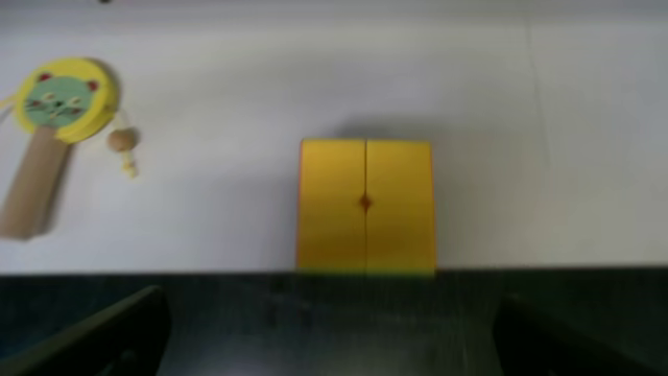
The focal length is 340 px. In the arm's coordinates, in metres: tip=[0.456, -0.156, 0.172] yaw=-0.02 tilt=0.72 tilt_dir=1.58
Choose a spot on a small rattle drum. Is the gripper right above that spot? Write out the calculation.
Small rattle drum: pixel (57, 115)
Going straight down, the gripper lands at: (337, 280)
Gap right in the image ≈ -0.155 m
Gap up in the image ≈ 0.085 m
Image right, in the arm's axes = (cos(yaw), sin(yaw)) = (cos(-0.02), sin(-0.02)) = (1.000, -0.020)
Image up, in the arm's axes = (-sin(yaw), cos(yaw)) = (0.020, 1.000)
Move = gap right × image right + gap up × image up = -0.155 × (1.000, -0.020) + 0.085 × (0.020, 1.000) = (-0.153, 0.088) m
Goal = tip + move = (0.456, -0.156) + (-0.153, 0.088) = (0.303, -0.068) m
Distance to move = √((-0.153)² + 0.088²) = 0.177 m
Lined up (within 0.02 m)? 0.177 ≥ 0.02, so no
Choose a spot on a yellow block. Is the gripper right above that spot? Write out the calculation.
Yellow block: pixel (364, 205)
Going straight down, the gripper lands at: (337, 280)
Gap right in the image ≈ 0.009 m
Gap up in the image ≈ 0.028 m
Image right, in the arm's axes = (cos(yaw), sin(yaw)) = (cos(-0.02), sin(-0.02)) = (1.000, -0.020)
Image up, in the arm's axes = (-sin(yaw), cos(yaw)) = (0.020, 1.000)
Move = gap right × image right + gap up × image up = 0.009 × (1.000, -0.020) + 0.028 × (0.020, 1.000) = (0.010, 0.028) m
Goal = tip + move = (0.456, -0.156) + (0.010, 0.028) = (0.466, -0.128) m
Distance to move = √(0.010² + 0.028²) = 0.030 m
Lined up (within 0.02 m)? 0.030 ≥ 0.02, so no
